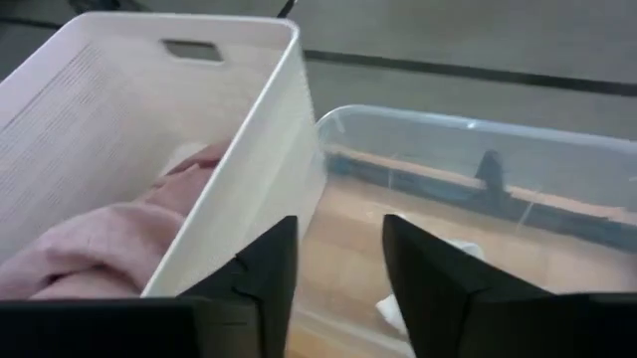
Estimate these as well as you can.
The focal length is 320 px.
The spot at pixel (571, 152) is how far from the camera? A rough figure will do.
The estimated depth of the spot at pixel (571, 152) from the camera is 26 centimeters.
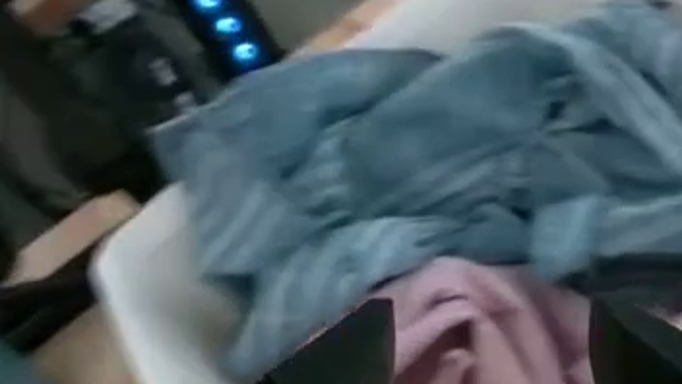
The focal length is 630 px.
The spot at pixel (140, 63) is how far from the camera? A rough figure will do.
The estimated depth of the spot at pixel (140, 63) from the camera is 218 centimeters.
